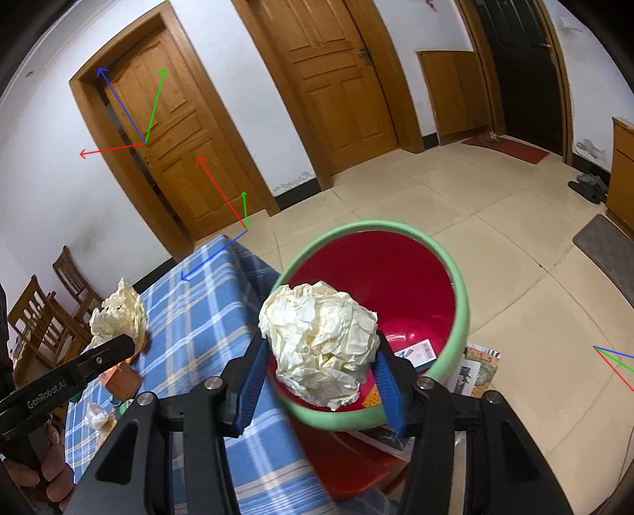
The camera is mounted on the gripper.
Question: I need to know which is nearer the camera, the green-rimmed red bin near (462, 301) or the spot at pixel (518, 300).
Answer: The green-rimmed red bin near (462, 301)

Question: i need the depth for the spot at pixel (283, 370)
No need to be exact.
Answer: 98 millimeters

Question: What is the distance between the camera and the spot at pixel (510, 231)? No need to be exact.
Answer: 848 millimeters

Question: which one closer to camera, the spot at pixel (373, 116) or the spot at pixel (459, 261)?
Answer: The spot at pixel (459, 261)

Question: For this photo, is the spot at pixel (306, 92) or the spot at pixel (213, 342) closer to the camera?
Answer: The spot at pixel (213, 342)

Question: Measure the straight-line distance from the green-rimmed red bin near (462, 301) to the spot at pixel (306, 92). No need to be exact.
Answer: 1922 millimeters

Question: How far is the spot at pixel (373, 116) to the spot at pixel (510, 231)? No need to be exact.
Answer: 1511 millimeters

